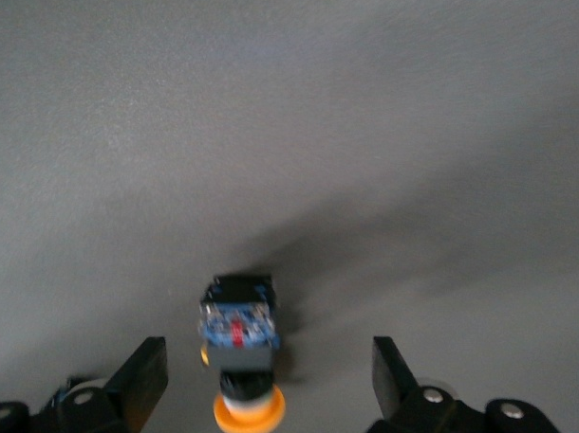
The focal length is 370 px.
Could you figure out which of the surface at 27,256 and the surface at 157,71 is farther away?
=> the surface at 27,256
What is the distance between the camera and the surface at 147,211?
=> 7.4 inches
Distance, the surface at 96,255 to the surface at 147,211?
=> 1.6 inches
